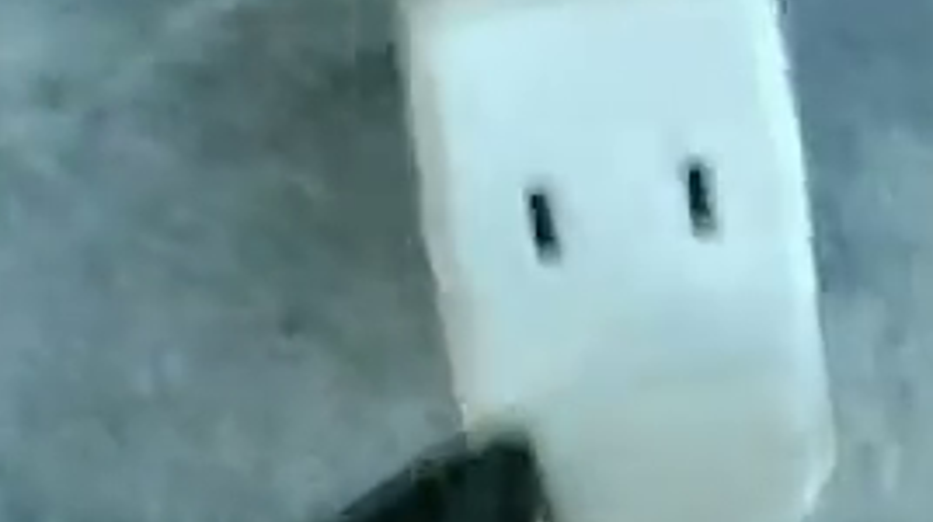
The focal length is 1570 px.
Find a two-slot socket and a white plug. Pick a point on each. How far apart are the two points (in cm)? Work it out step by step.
Two-slot socket: pixel (698, 189), depth ~ 12.6 cm
White plug: pixel (590, 50), depth ~ 12.2 cm
Gap in the image plane ~ 1.4 cm
Depth gap = 12.6 - 12.2 = 0.4 cm
Straight-line distance = sqrt(gap in the image plane**2 + depth gap**2) = sqrt(1.4**2 + 0.4**2) = 1.5 cm
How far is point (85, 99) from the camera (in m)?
0.127
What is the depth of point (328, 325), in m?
0.137
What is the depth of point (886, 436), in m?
0.148
